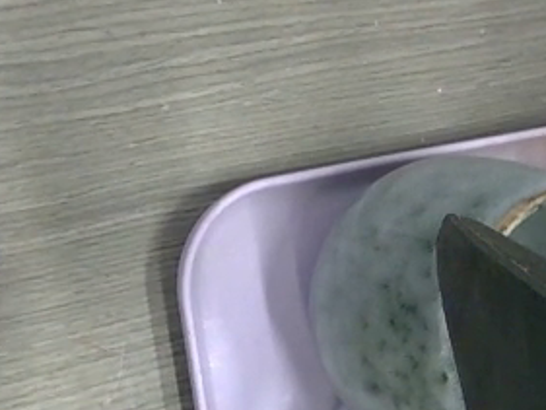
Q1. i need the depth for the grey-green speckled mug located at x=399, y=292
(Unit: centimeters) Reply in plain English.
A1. The grey-green speckled mug located at x=399, y=292 appears at a camera distance of 20.9 cm.

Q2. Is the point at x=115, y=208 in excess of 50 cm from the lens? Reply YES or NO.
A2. NO

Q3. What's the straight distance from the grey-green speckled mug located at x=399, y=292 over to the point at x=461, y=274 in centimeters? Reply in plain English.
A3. The straight-line distance between the grey-green speckled mug located at x=399, y=292 and the point at x=461, y=274 is 7.0 cm.

